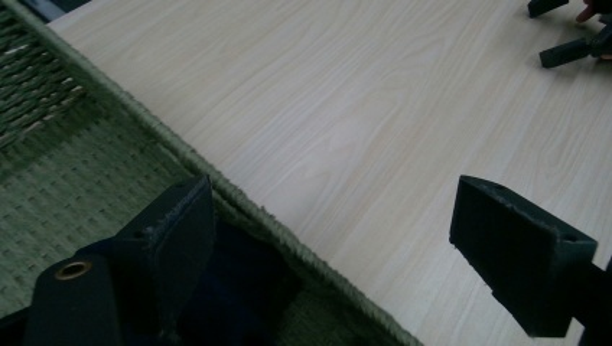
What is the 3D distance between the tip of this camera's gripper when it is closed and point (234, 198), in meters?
0.056

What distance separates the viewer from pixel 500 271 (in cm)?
7.8

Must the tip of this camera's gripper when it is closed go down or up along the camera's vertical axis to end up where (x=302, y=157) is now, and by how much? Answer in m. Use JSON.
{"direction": "up", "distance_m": 0.022}

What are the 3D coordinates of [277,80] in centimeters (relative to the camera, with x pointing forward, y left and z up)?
(33.7, 3.0, 10.1)

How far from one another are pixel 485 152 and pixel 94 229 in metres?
0.360

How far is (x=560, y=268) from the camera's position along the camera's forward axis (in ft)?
0.209

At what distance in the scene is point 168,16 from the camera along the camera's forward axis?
1.230ft

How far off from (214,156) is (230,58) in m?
0.126

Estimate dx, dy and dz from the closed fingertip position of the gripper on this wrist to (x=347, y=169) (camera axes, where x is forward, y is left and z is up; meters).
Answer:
(0.179, -0.029, 0.011)

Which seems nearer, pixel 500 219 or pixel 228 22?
pixel 500 219

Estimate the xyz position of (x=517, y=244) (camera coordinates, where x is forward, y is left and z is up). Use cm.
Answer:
(7.3, -4.9, -1.7)

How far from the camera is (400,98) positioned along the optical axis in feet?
1.100

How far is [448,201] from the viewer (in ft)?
0.934

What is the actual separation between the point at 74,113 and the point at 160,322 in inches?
12.29

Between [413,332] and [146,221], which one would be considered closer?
[146,221]

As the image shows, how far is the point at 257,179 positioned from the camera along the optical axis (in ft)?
0.930

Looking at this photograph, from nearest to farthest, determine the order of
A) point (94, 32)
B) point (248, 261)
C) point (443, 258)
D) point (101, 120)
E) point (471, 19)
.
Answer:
point (248, 261)
point (443, 258)
point (101, 120)
point (94, 32)
point (471, 19)

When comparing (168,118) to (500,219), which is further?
(168,118)

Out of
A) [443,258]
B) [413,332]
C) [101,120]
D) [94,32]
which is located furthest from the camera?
[94,32]

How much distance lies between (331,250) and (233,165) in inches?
4.60

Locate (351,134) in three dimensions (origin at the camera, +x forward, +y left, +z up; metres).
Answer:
(0.311, -0.045, 0.038)

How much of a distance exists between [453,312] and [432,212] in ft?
0.268

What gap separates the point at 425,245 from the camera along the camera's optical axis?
0.265 metres

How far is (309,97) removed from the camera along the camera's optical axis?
32.9cm

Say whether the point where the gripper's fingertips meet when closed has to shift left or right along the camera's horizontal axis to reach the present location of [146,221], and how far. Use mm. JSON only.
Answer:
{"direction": "left", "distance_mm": 45}

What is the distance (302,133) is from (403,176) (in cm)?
10.5

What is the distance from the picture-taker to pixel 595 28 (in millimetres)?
405
